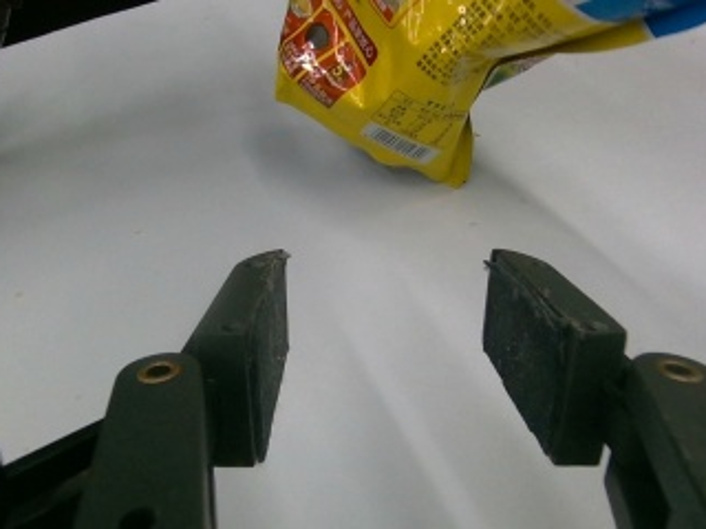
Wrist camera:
Q: how about point (265, 186), is it farther than 60 cm from the camera
A: No.
Q: Along the viewing direction, how far away is point (73, 490)? A rough figure will do. Tell me briefly.
A: It's 6 cm away.
Q: Are the camera and point (367, 430) separated by more than 36 cm?
A: No.
